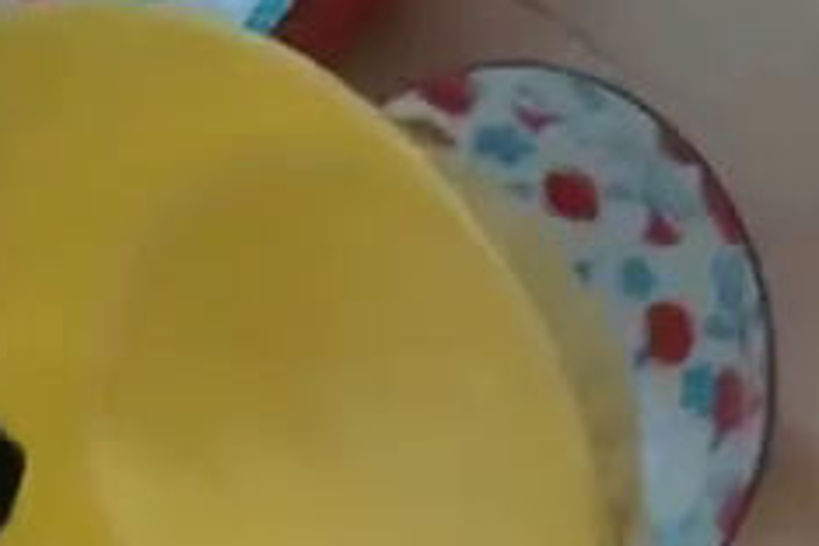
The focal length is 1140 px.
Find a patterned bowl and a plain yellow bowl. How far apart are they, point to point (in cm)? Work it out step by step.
Patterned bowl: at (547, 127), depth ≈ 21.6 cm
Plain yellow bowl: at (141, 229), depth ≈ 15.3 cm
Difference across the image ≈ 6.4 cm
Depth difference = 21.6 - 15.3 = 6.3 cm
Distance = √(difference across the image² + depth difference²) = √(6.4² + 6.3²) = 9.0 cm
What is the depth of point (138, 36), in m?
0.122
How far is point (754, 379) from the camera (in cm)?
20.4
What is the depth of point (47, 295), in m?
0.157
